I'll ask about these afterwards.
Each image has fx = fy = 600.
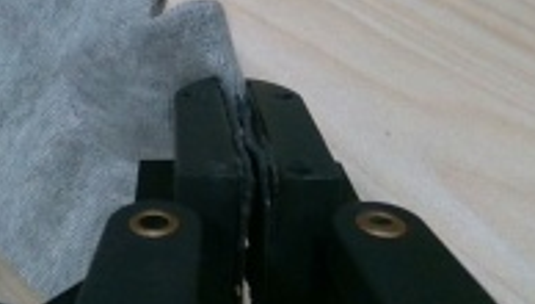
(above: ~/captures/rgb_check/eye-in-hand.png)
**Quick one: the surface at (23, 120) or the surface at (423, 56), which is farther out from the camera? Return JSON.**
{"value": "surface at (423, 56)"}

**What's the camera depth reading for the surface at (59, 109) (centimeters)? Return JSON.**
{"value_cm": 14.4}

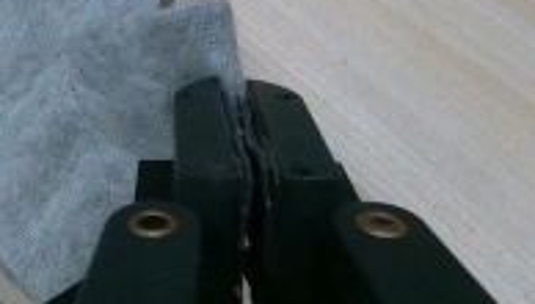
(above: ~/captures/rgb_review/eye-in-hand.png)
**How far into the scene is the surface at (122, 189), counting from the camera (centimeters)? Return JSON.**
{"value_cm": 12.6}

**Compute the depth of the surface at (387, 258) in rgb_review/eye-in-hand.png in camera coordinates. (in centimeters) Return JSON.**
{"value_cm": 6.7}

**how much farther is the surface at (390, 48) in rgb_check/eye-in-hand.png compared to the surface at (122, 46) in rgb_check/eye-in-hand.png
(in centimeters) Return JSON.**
{"value_cm": 6.5}

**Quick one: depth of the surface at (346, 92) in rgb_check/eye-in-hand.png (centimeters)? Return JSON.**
{"value_cm": 18.1}

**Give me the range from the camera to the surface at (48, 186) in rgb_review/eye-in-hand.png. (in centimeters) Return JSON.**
{"value_cm": 13.1}

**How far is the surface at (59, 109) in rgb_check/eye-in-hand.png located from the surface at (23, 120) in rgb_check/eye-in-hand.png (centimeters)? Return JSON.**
{"value_cm": 1.0}

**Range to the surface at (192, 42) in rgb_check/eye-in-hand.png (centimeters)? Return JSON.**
{"value_cm": 10.8}

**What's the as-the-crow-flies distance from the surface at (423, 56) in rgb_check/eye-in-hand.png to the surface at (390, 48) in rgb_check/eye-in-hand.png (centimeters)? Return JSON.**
{"value_cm": 1.0}

